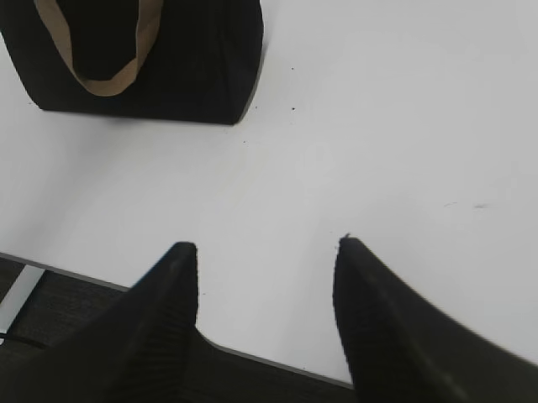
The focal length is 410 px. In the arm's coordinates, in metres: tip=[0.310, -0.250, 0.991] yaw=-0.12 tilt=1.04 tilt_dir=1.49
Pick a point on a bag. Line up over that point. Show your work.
Bag: pixel (160, 59)
Spot straight below the gripper: (280, 392)
Gap right in the image ≈ -0.112 m
Gap up in the image ≈ 0.304 m
Image right, in the arm's axes = (cos(yaw), sin(yaw)) = (cos(-0.12), sin(-0.12)) = (0.993, -0.120)
Image up, in the arm's axes = (-sin(yaw), cos(yaw)) = (0.120, 0.993)
Move = gap right * image right + gap up * image up = -0.112 * (0.993, -0.120) + 0.304 * (0.120, 0.993) = (-0.075, 0.315) m
New position = tip + move = (0.310, -0.250) + (-0.075, 0.315) = (0.235, 0.065) m
Length of the move = sqrt((-0.075)^2 + 0.315^2) = 0.324 m
Lined up before the move (within 0.02 m)? 0.324 >= 0.02, so no
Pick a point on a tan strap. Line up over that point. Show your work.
Tan strap: pixel (51, 14)
Spot straight below the gripper: (280, 392)
Gap right in the image ≈ -0.216 m
Gap up in the image ≈ 0.335 m
Image right, in the arm's axes = (cos(yaw), sin(yaw)) = (cos(-0.12), sin(-0.12)) = (0.993, -0.120)
Image up, in the arm's axes = (-sin(yaw), cos(yaw)) = (0.120, 0.993)
Move = gap right * image right + gap up * image up = -0.216 * (0.993, -0.120) + 0.335 * (0.120, 0.993) = (-0.174, 0.359) m
New position = tip + move = (0.310, -0.250) + (-0.174, 0.359) = (0.136, 0.109) m
Length of the move = sqrt((-0.174)^2 + 0.359^2) = 0.399 m
Lined up before the move (within 0.02 m)? 0.399 >= 0.02, so no
